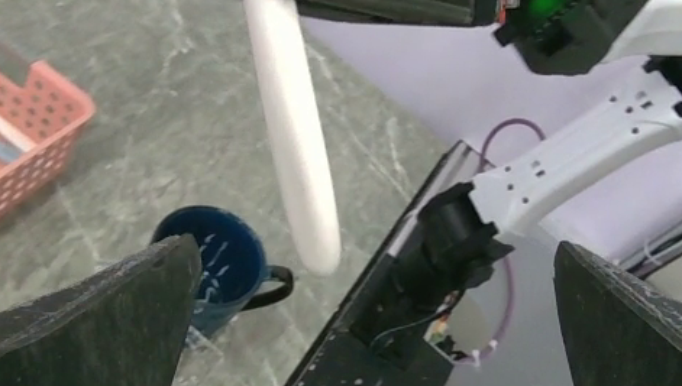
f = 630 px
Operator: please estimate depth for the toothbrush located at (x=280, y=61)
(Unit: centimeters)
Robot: 13.1 centimeters.
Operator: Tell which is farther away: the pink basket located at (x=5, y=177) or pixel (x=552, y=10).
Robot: The pink basket located at (x=5, y=177).
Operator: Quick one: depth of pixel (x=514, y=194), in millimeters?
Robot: 546 millimeters.
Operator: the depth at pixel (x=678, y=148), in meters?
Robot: 0.764 meters.
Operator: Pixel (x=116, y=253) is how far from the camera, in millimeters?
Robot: 553 millimeters.
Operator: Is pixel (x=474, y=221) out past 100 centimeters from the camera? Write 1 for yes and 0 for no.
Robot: 0
